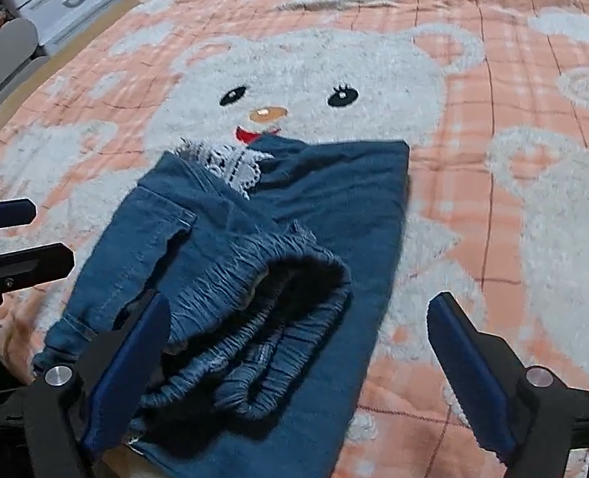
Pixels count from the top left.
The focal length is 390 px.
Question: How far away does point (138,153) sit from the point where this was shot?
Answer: about 34.6 centimetres

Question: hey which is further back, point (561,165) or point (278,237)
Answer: point (561,165)

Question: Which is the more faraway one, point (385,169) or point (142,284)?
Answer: point (385,169)

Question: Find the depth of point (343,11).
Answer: about 42.1 centimetres

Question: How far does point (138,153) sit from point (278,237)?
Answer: about 23.1 centimetres

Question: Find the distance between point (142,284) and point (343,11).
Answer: about 41.0 centimetres

